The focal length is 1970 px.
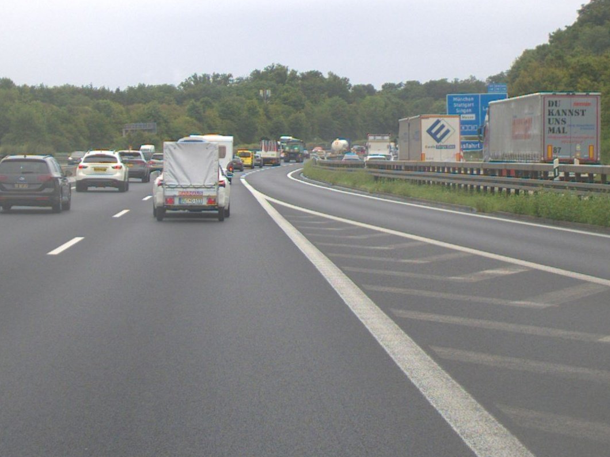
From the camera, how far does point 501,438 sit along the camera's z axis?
1058 centimetres

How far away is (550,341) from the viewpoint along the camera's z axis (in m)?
16.2

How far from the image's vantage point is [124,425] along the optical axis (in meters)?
11.0

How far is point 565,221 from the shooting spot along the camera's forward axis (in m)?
44.5

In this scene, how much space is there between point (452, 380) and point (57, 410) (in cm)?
304

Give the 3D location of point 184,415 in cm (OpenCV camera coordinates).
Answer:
(-69, 107, 1134)

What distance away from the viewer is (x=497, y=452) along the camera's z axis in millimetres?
10113

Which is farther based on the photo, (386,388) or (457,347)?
(457,347)

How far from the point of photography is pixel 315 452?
10.1 meters

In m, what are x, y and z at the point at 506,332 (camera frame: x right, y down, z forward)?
(1.70, 0.87, 16.73)

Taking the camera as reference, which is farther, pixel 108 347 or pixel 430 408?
pixel 108 347

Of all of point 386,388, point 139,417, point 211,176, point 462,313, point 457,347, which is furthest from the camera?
point 211,176

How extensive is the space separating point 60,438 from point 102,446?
0.31m

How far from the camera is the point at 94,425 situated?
35.3 feet

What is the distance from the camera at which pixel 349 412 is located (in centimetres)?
1150

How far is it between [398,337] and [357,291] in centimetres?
526

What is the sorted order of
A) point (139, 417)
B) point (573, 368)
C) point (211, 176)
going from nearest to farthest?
point (139, 417) < point (573, 368) < point (211, 176)

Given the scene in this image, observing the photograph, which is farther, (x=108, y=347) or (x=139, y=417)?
(x=108, y=347)

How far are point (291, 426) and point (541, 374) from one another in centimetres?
327

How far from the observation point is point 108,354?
14794 mm

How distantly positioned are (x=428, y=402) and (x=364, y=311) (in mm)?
6880

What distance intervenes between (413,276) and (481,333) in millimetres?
8036

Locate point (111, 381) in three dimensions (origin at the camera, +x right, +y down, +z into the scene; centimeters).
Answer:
(-128, 101, 1305)
